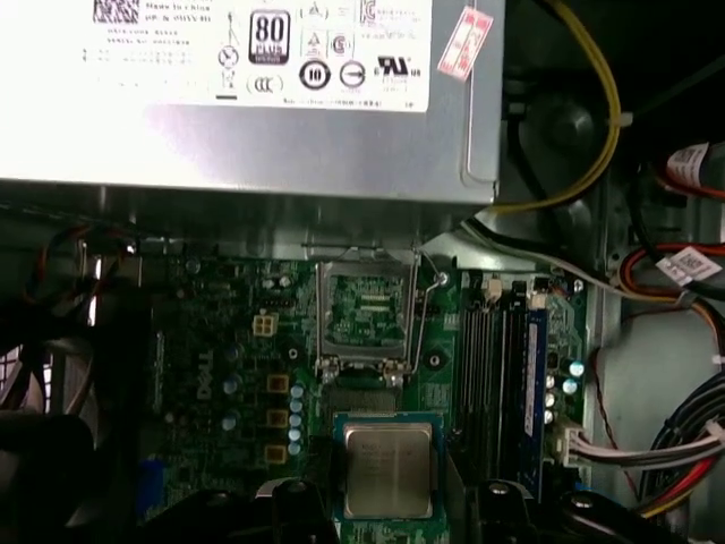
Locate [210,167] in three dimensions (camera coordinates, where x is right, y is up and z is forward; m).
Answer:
(-0.033, 0.024, 0.097)

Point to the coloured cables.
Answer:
(668,455)

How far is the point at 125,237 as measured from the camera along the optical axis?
0.220 metres

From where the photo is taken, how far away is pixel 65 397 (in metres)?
0.175

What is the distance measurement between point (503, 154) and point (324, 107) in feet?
0.583

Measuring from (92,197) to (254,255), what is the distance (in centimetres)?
12.8

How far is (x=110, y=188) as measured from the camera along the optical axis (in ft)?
0.333

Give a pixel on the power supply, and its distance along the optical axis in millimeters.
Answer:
[250,149], 97 millimeters

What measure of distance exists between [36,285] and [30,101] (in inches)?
3.44

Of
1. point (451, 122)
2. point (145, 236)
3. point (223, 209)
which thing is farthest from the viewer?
point (145, 236)

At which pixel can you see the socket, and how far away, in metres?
[365,309], 0.237 metres

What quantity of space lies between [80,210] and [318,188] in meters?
0.094

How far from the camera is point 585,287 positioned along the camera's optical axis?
0.238 meters

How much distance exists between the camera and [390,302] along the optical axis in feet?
0.779

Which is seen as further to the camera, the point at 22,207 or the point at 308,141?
the point at 22,207

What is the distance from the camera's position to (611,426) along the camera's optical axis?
0.249 m

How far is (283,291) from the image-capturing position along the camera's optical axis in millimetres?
238

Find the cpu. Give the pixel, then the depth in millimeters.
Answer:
(387, 469), 151 millimeters

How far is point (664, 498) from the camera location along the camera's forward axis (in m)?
0.184

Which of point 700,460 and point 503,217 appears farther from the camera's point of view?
point 503,217

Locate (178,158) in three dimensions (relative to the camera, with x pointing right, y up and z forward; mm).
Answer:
(-40, 26, 97)
